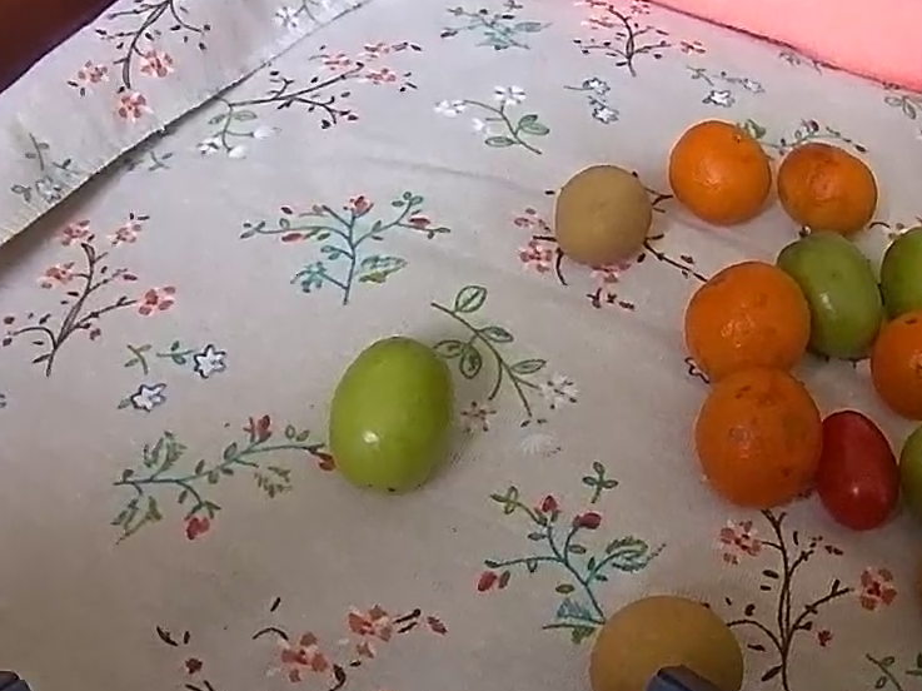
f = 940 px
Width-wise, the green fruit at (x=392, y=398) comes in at 0.027 m.
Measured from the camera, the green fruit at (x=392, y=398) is 0.205 m away.
